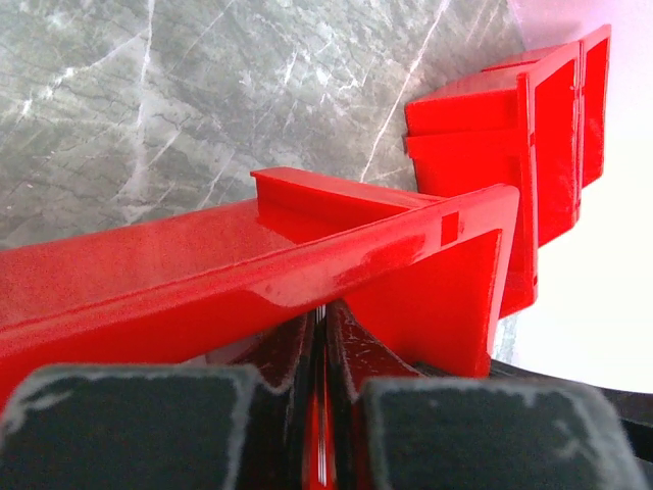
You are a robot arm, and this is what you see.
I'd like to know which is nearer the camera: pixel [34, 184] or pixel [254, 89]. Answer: pixel [34, 184]
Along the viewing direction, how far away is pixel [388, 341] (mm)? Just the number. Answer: 146
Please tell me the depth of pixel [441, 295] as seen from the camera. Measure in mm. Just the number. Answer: 125
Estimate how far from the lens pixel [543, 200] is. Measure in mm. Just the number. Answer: 328
